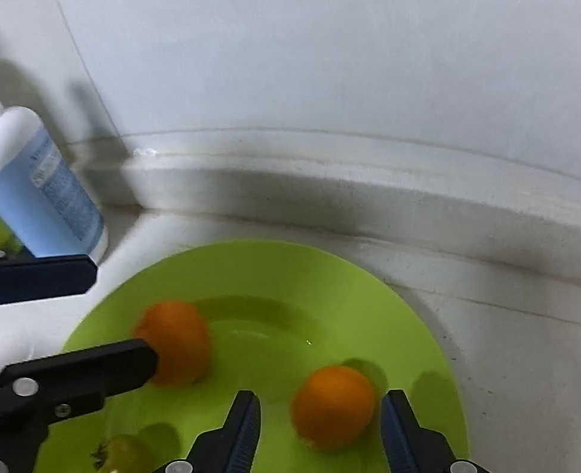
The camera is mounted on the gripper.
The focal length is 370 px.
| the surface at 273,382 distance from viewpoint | 6.5 inches. |
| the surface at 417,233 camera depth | 7.9 inches. |
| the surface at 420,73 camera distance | 5.8 inches. |
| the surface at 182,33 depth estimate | 6.8 inches. |
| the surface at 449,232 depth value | 7.5 inches. |
